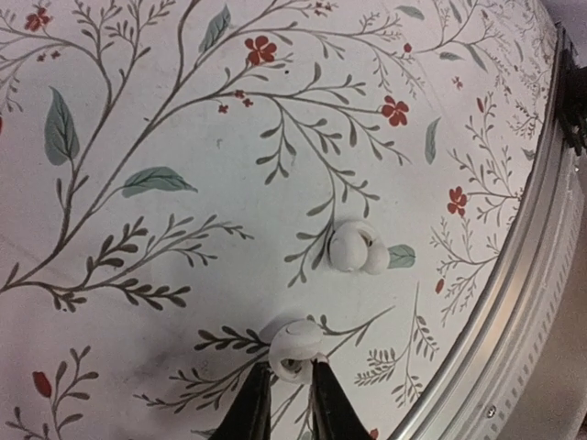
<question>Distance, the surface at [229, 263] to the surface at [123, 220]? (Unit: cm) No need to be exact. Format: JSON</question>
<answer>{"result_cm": 4}</answer>
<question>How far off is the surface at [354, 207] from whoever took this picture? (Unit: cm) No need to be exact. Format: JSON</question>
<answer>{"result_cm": 13}</answer>
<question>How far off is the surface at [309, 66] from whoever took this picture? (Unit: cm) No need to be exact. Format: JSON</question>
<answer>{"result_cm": 13}</answer>
